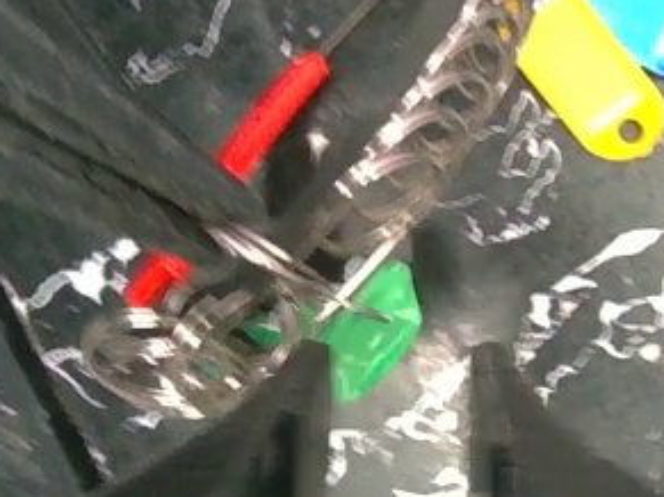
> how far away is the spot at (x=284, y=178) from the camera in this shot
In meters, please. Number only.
0.257
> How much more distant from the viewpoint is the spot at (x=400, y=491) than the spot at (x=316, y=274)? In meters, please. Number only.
0.107
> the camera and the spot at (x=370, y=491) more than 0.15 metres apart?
yes
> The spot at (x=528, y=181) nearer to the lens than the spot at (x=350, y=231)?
no
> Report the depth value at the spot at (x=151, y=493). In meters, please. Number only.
0.093
